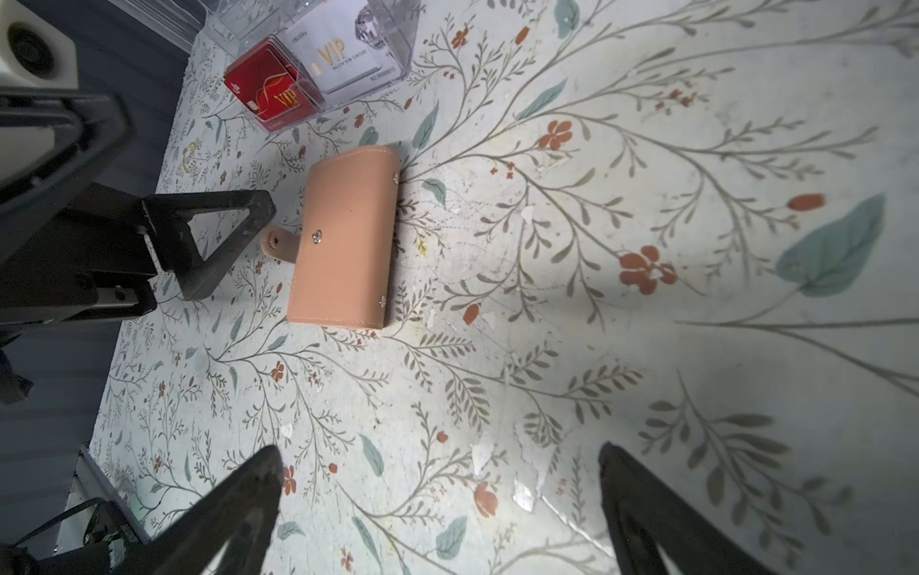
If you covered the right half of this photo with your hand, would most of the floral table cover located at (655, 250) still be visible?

No

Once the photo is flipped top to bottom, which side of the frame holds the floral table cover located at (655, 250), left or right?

Right

